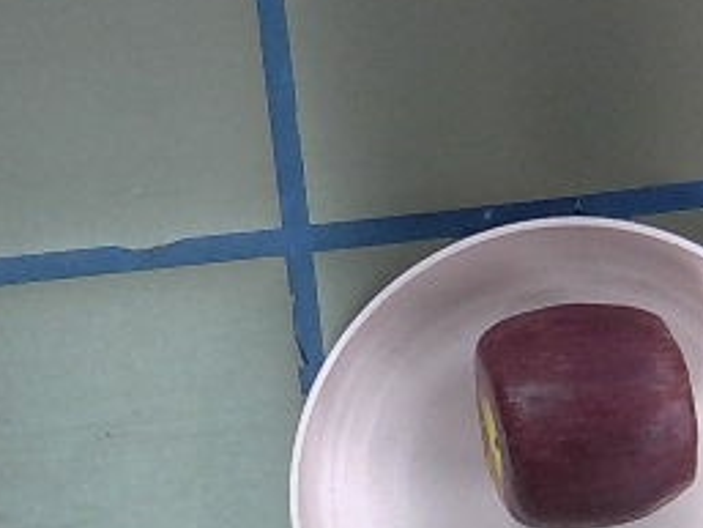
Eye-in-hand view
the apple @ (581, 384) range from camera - 40.1 centimetres.
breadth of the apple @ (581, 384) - 6.7 centimetres.
